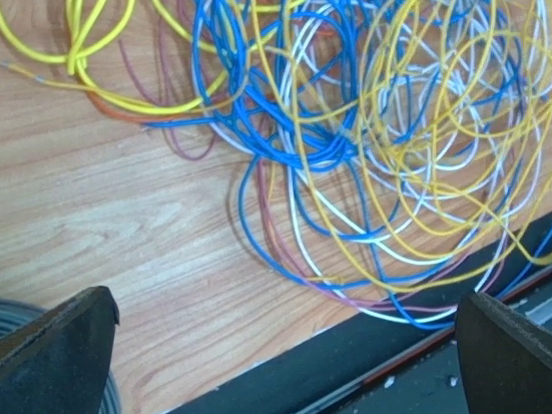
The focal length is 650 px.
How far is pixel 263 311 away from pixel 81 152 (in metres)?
0.108

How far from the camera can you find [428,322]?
0.352 metres

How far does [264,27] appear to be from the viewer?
12.04 inches

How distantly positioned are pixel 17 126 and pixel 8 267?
0.180 feet

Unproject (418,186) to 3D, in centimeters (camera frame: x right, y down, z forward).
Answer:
(7.6, -1.1, 34.7)

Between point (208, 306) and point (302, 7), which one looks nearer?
point (208, 306)

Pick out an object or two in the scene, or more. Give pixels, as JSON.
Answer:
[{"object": "cables", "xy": [375, 85]}]

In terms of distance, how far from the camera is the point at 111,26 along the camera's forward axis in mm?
277

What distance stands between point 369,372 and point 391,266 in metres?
0.056

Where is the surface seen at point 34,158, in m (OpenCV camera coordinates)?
(-0.096, -0.019, 0.259)

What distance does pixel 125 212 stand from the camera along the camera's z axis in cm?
27.5

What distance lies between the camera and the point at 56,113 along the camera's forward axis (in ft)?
0.868

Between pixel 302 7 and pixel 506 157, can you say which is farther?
pixel 506 157

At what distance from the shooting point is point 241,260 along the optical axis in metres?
0.299

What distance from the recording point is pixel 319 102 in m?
0.315

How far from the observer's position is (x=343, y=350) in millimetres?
328

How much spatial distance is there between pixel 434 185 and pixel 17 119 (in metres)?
0.207

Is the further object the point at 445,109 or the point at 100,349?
the point at 445,109
